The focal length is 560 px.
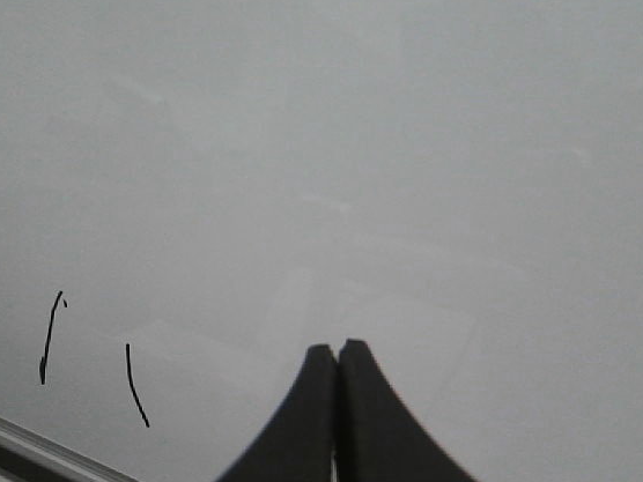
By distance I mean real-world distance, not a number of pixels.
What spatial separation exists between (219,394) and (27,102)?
9.14 inches

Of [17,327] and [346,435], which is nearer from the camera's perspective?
[346,435]

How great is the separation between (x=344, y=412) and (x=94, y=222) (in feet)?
1.08

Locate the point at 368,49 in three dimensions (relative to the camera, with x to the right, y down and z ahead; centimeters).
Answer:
(2.5, -10.1, 29.6)

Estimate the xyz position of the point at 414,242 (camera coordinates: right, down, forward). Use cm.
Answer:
(5.0, 0.1, 30.0)

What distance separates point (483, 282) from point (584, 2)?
0.460 feet

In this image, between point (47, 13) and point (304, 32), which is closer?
point (304, 32)

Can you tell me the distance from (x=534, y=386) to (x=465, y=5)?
19.3cm

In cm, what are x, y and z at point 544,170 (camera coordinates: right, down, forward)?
(10.8, -3.4, 27.2)

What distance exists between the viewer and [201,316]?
0.35 meters

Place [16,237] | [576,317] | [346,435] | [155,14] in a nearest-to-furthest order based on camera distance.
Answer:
[346,435]
[576,317]
[155,14]
[16,237]

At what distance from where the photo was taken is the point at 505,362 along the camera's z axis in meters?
0.29

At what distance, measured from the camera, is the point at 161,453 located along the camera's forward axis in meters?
0.38

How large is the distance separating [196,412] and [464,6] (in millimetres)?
282

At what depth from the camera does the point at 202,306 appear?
35.3 centimetres

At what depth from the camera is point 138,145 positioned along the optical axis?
1.171 ft

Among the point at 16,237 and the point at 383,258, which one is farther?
the point at 16,237

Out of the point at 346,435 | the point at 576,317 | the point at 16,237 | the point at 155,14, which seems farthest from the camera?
the point at 16,237

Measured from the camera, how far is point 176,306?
0.36m

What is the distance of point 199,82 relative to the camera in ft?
1.10

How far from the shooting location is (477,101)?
0.916 ft

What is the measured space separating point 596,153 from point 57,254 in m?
0.34

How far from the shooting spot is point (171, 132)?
0.35 m
